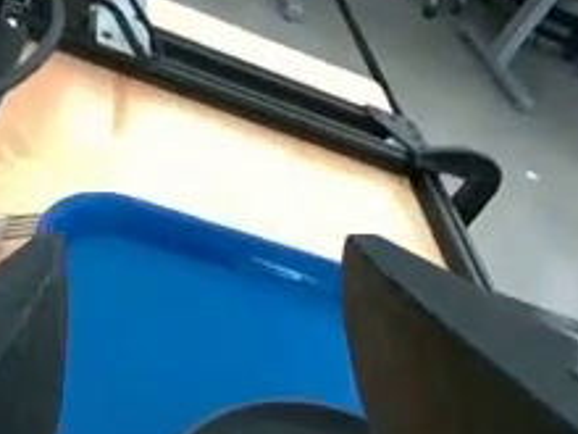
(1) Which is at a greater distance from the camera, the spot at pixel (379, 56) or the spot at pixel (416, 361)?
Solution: spot at pixel (379, 56)
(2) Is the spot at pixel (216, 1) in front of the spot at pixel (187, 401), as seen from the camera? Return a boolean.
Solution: false
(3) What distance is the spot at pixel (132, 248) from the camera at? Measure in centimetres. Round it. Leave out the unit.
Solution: 54
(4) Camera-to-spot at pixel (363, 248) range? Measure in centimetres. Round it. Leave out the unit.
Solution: 10
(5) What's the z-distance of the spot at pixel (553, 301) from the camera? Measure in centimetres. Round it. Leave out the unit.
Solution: 265
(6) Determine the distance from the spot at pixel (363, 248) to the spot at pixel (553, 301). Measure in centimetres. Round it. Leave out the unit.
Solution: 265
